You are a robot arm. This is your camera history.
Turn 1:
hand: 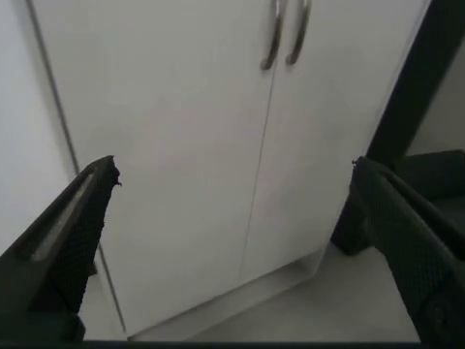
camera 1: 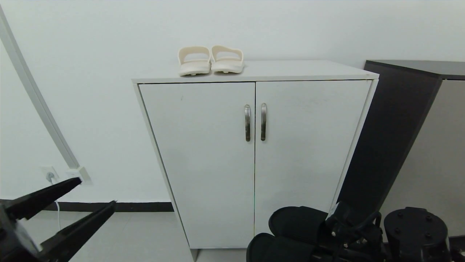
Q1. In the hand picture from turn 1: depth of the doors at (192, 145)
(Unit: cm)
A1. 31.9

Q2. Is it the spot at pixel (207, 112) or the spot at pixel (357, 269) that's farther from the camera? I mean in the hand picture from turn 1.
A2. spot at pixel (357, 269)

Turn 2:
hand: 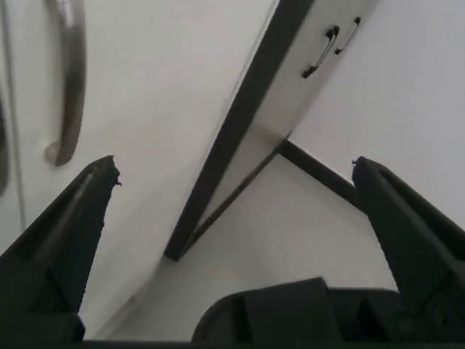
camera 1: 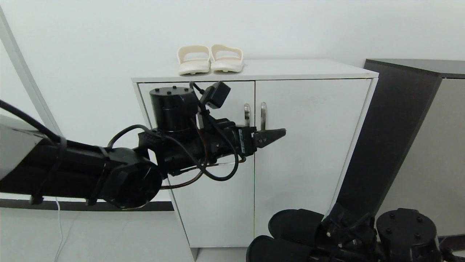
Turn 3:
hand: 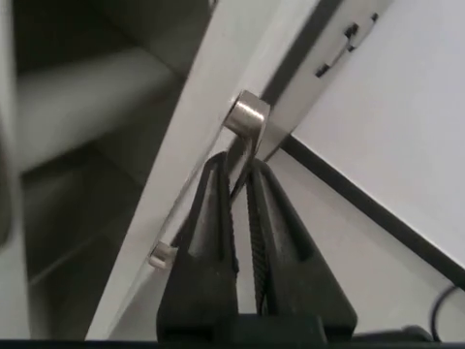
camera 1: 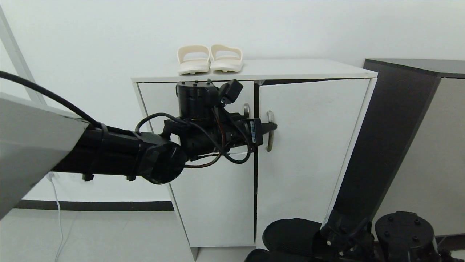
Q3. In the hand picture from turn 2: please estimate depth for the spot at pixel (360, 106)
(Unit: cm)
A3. 96.7

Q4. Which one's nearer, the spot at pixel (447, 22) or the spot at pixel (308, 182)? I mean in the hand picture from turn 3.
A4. spot at pixel (447, 22)

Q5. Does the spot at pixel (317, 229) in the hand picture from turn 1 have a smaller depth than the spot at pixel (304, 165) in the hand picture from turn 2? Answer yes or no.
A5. Yes.

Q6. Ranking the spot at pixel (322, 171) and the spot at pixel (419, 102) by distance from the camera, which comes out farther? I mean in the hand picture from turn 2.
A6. spot at pixel (322, 171)

